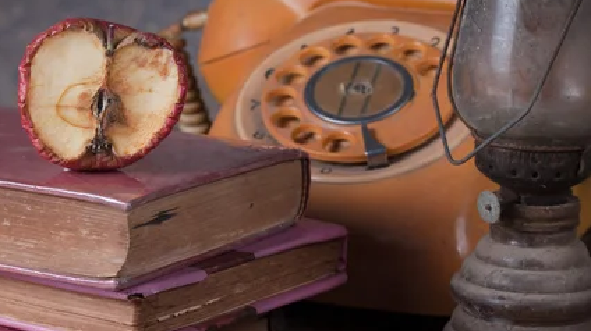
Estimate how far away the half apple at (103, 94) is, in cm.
101.9
